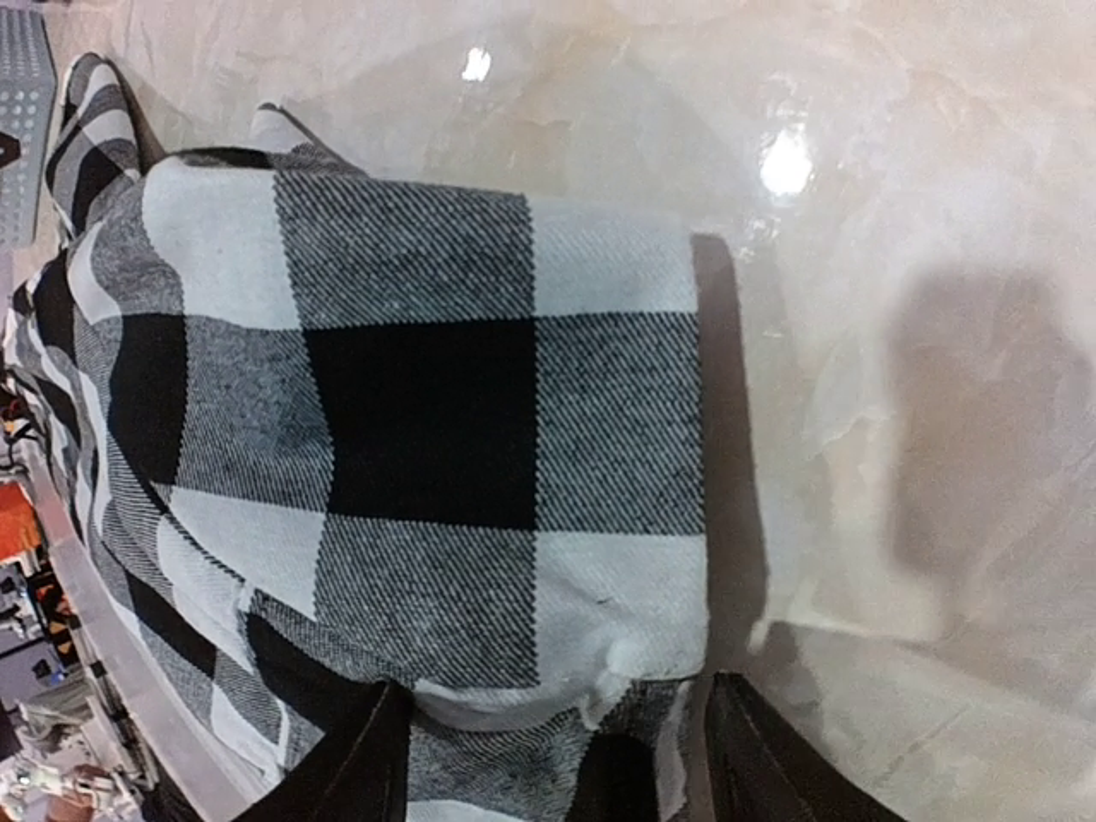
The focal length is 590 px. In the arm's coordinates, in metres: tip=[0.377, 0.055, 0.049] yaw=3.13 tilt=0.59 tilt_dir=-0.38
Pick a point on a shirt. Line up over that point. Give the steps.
Shirt: at (430, 427)
Going straight down, the gripper lands at: (557, 710)
Error right in the image ≈ -0.023 m
Error up in the image ≈ 0.048 m
Image right, in the arm's axes = (cos(yaw), sin(yaw)) = (cos(3.13), sin(3.13)) = (-1.000, 0.012)
Image up, in the arm's axes = (-sin(yaw), cos(yaw)) = (-0.012, -1.000)
Move = error right * image right + error up * image up = -0.023 * (-1.000, 0.012) + 0.048 * (-0.012, -1.000) = (0.022, -0.048) m
New position = tip + move = (0.377, 0.055) + (0.022, -0.048) = (0.399, 0.007) m
Distance to move = sqrt(0.022^2 + (-0.048)^2) = 0.053 m
Lined up before moving (within 0.02 m)? 0.053 >= 0.02, so no
